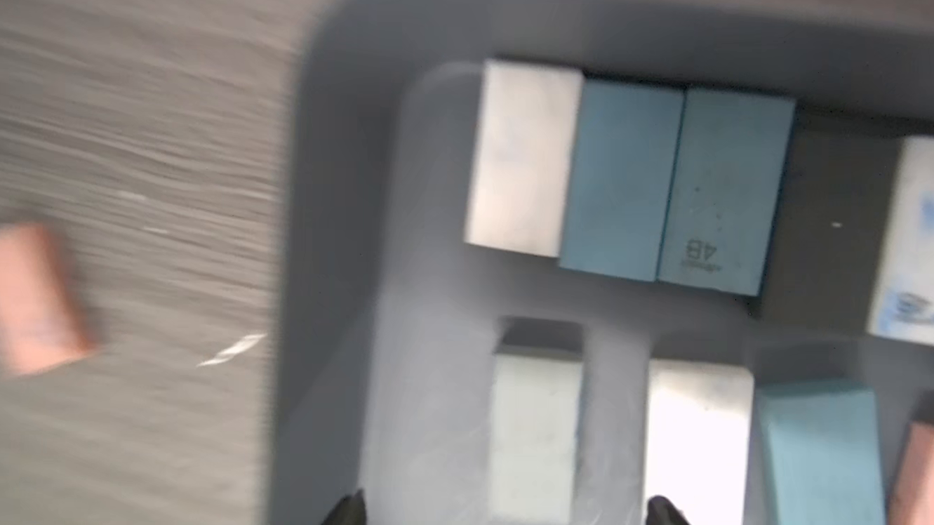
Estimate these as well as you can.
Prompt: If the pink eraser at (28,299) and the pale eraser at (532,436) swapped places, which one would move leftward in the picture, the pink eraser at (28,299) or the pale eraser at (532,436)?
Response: the pale eraser

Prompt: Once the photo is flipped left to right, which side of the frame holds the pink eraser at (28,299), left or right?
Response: right

